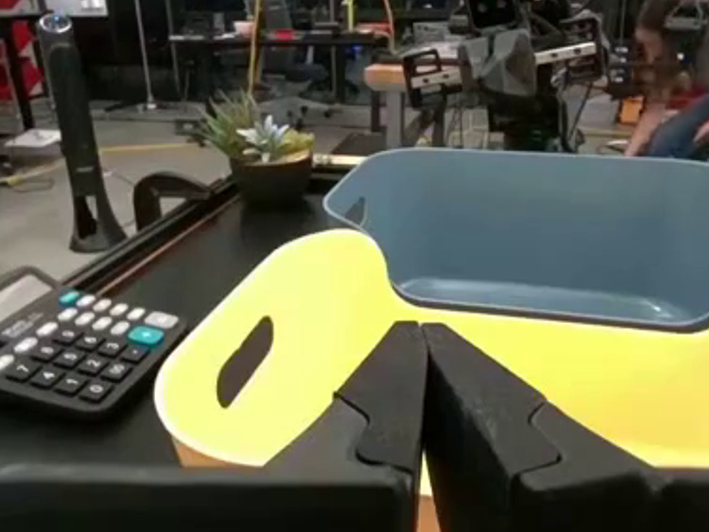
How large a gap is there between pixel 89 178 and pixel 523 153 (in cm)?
272.9

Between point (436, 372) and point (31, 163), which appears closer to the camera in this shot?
point (436, 372)

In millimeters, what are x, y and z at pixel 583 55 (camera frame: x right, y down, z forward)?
(210, -193, 548)

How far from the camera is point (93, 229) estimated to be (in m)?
3.022

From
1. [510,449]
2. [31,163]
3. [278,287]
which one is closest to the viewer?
[510,449]

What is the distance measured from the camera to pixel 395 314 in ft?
1.183

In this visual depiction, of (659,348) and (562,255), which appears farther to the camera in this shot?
(562,255)

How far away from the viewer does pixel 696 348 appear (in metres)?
0.314

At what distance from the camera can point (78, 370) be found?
0.418 metres

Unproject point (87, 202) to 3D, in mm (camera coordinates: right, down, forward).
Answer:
(-1329, -316, 3050)

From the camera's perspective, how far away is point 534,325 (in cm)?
33.7

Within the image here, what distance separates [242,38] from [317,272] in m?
4.265

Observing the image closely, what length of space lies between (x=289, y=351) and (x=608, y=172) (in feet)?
1.021

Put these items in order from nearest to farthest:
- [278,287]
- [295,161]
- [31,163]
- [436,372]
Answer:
[436,372], [278,287], [295,161], [31,163]

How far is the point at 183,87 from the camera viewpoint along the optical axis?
4.676 meters

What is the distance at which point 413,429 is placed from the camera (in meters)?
0.068

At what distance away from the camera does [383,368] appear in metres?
0.084

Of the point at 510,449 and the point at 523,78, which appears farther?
the point at 523,78

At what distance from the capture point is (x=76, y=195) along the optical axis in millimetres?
2900

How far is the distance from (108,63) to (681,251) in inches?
193.61

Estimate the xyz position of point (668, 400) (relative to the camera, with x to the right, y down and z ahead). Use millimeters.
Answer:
(171, 73, 330)

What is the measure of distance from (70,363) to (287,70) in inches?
174.74

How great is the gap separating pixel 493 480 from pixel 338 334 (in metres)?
0.293
